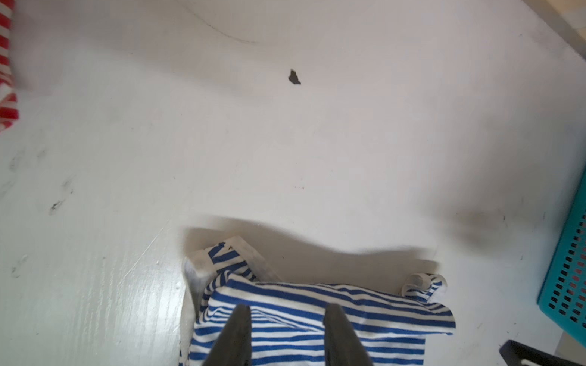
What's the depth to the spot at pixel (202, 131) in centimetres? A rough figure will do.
approximately 17 cm
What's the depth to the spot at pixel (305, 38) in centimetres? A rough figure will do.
approximately 19 cm
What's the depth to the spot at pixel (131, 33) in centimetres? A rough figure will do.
approximately 15 cm
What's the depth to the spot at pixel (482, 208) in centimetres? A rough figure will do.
approximately 31 cm
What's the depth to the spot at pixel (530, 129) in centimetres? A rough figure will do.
approximately 32 cm
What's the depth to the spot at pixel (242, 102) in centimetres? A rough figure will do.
approximately 18 cm
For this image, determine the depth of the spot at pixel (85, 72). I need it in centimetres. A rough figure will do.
approximately 14 cm
